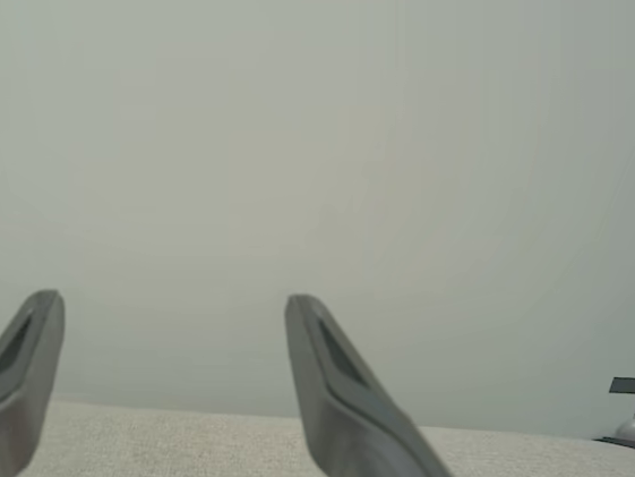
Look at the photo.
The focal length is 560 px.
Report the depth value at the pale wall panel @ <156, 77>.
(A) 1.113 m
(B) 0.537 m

(B)

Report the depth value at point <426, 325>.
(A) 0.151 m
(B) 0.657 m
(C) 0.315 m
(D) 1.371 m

(B)

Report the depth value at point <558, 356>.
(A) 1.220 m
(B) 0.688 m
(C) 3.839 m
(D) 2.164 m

(B)

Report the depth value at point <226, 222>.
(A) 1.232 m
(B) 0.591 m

(B)

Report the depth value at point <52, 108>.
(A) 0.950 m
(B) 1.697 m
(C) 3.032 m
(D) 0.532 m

(D)

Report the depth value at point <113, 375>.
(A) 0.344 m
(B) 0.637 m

(B)

